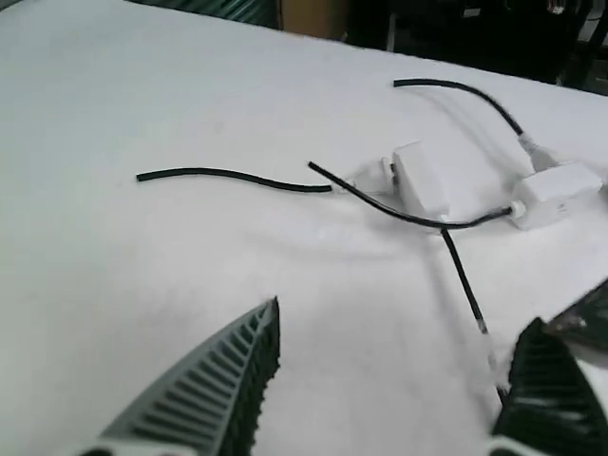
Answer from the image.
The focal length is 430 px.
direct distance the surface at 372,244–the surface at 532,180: 0.091 meters
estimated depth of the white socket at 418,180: 0.226 meters
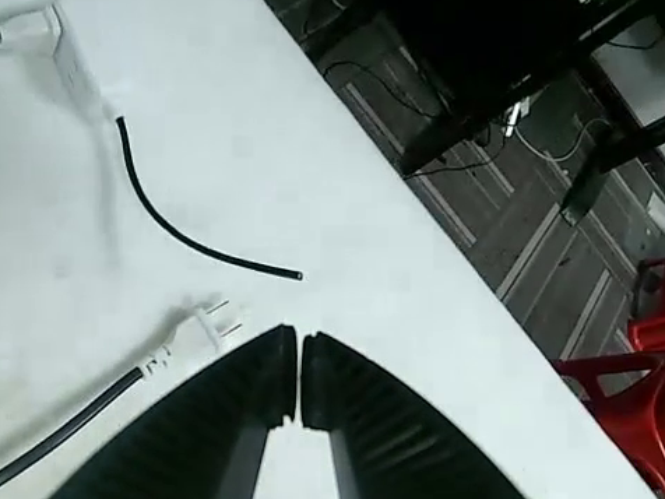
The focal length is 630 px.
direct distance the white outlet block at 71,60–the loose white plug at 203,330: 0.146 meters
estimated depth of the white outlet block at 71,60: 0.308 meters
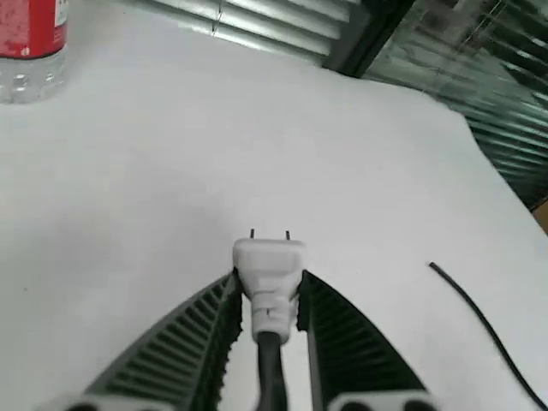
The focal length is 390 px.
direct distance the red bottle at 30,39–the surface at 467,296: 0.321 meters
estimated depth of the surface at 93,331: 0.172 meters
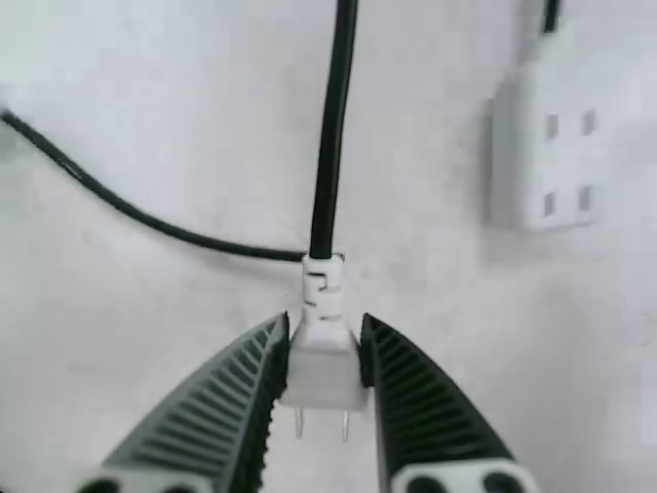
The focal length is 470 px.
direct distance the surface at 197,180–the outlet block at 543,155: 0.120 meters
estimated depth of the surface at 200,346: 0.193 meters
